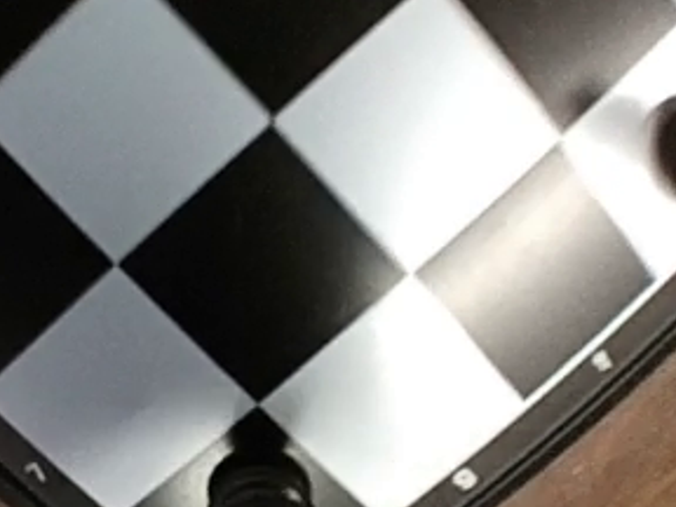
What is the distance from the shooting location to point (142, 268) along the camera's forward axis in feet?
0.379

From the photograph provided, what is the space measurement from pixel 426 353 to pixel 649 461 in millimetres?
70

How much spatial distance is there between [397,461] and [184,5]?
8.0 centimetres

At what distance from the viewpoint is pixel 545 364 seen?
13.0cm

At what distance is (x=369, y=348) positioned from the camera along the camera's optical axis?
0.124m

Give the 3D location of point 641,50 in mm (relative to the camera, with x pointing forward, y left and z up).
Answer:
(118, -49, 32)

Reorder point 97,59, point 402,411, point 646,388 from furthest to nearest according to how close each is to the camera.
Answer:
1. point 646,388
2. point 402,411
3. point 97,59

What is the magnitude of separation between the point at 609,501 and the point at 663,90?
9.0 centimetres

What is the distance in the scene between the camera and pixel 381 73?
0.113 m

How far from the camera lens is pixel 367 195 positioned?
117 mm

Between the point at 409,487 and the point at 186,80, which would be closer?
the point at 186,80

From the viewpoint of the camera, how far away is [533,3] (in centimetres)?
11.3

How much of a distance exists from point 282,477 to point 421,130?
2.29 inches

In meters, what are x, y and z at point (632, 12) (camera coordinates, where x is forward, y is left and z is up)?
(0.116, -0.047, 0.037)

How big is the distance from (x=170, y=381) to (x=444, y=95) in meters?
0.061

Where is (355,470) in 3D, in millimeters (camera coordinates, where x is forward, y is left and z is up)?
(130, -3, -36)

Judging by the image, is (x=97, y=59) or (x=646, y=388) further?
(x=646, y=388)

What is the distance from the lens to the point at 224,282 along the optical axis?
0.387 feet

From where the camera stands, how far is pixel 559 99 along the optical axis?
11.8 centimetres

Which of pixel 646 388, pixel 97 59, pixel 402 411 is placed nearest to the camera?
pixel 97 59

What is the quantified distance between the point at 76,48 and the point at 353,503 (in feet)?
0.284

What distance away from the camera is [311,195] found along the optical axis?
0.116m

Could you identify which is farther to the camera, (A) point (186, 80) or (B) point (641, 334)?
(B) point (641, 334)
